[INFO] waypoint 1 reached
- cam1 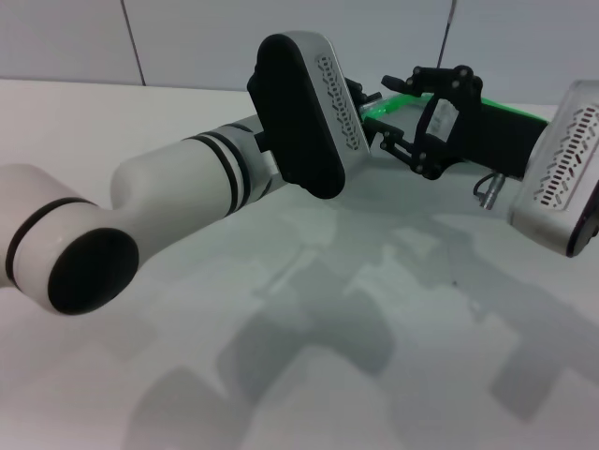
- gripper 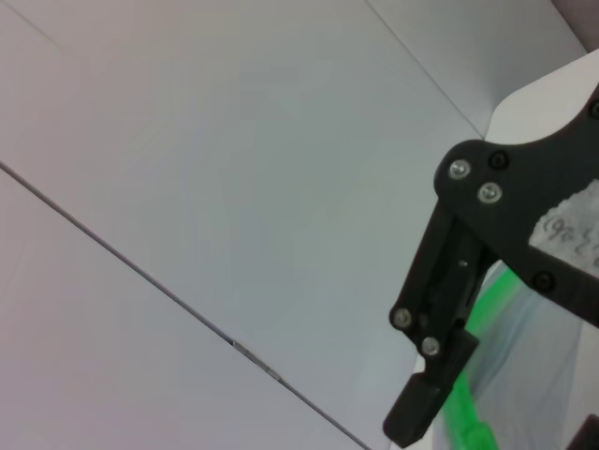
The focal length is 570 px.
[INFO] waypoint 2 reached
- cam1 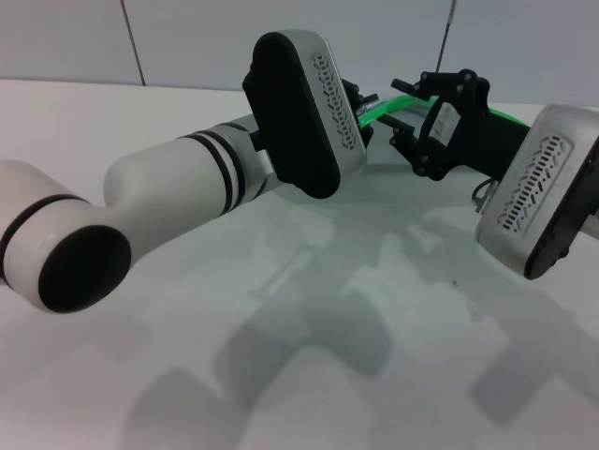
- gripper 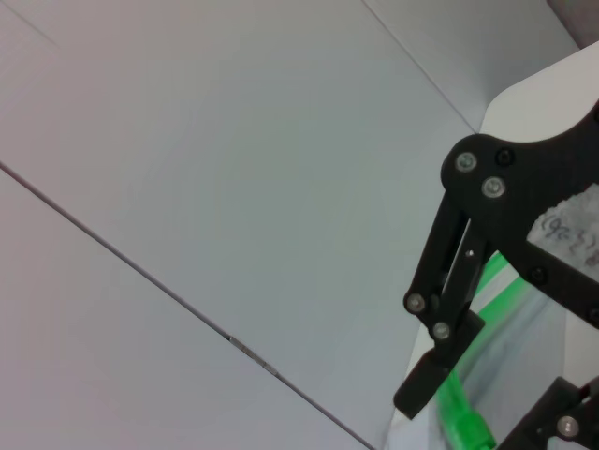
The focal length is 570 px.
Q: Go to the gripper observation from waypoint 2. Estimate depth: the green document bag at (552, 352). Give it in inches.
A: That's 16.0in.
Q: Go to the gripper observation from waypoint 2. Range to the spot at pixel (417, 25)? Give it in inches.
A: That's 24.4in.
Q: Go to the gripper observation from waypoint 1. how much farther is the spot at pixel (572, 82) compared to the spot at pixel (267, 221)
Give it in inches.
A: It's 6.8in deeper.
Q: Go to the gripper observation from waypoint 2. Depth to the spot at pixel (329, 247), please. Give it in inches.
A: Approximately 18.9in.
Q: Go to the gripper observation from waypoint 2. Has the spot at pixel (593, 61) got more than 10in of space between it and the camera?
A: yep
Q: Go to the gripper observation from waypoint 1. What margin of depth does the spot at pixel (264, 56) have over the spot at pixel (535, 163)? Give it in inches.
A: 13.9in farther.
